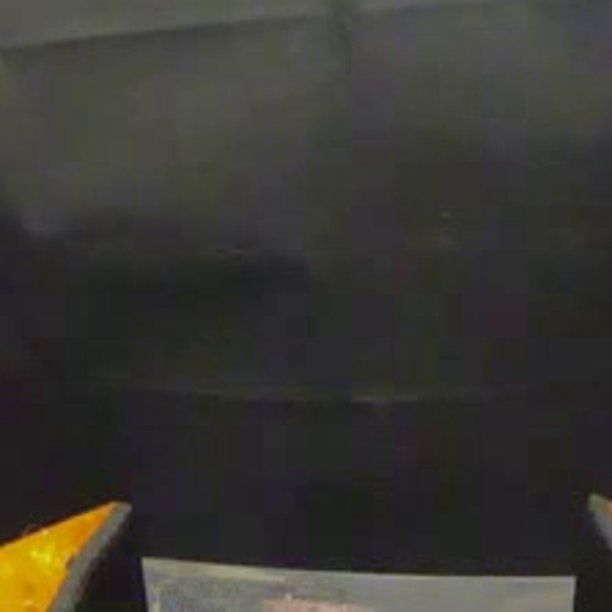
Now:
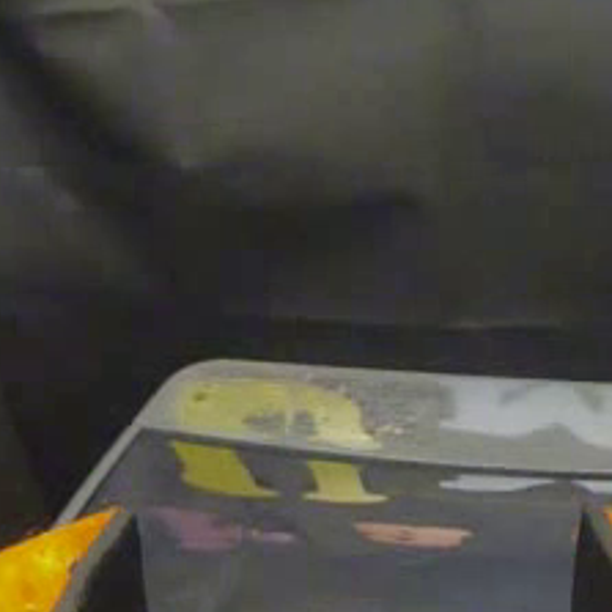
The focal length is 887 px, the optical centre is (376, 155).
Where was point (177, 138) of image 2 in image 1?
[24, 201]
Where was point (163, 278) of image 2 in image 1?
[24, 352]
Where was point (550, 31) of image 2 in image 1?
[448, 70]
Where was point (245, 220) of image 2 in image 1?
[106, 291]
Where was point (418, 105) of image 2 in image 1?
[295, 159]
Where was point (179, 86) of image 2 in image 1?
[21, 141]
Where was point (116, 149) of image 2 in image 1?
out of view
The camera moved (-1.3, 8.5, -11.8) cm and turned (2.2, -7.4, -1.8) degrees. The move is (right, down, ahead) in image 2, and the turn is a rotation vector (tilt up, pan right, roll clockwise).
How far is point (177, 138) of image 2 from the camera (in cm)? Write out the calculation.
In image 1: (24, 201)
Lens distortion: too large to triangulate
Depth: about 87.2 cm
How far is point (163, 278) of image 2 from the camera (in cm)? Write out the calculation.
In image 1: (24, 352)
Lens distortion: too large to triangulate
Depth: about 91.1 cm
